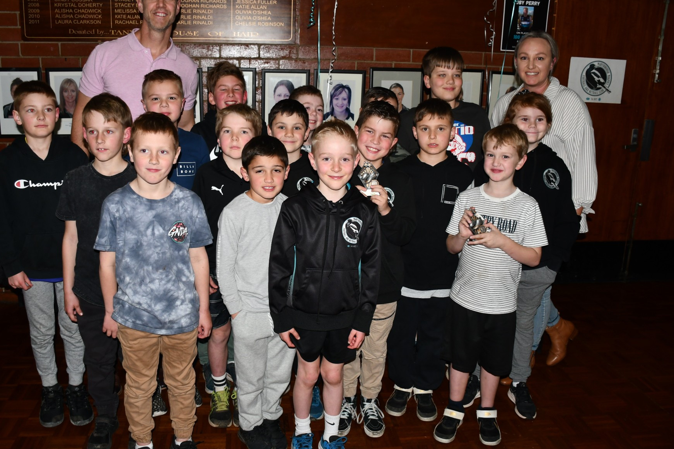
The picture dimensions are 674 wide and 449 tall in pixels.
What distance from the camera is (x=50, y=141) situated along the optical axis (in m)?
2.55

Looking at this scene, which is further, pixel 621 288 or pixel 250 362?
pixel 621 288

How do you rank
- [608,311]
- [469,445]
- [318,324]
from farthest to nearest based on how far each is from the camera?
[608,311] > [469,445] > [318,324]

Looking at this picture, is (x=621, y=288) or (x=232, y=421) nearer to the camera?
(x=232, y=421)

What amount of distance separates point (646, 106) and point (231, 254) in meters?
4.59

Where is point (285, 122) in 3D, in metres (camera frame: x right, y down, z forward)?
(-0.28, -0.54, 2.64)

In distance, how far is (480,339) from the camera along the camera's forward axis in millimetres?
2527

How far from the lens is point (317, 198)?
2173mm

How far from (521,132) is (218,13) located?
8.83ft

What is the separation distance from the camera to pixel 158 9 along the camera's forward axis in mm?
2999

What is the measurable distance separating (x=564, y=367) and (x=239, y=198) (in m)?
2.51

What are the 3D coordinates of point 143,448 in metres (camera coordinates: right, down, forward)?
(-0.90, 1.04, 2.29)

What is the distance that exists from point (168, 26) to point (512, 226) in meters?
2.37

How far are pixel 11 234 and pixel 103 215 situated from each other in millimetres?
755

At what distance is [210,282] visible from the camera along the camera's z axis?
8.12ft

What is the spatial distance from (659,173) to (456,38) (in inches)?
101

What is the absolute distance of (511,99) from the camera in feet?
9.73

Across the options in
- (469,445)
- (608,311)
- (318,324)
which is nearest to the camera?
(318,324)

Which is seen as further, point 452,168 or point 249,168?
point 452,168

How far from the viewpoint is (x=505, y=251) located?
2433mm

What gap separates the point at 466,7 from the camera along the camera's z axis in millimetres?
4308

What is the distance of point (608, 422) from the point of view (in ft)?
9.25

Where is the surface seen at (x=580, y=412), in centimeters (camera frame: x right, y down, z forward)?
(139, 108, 291)
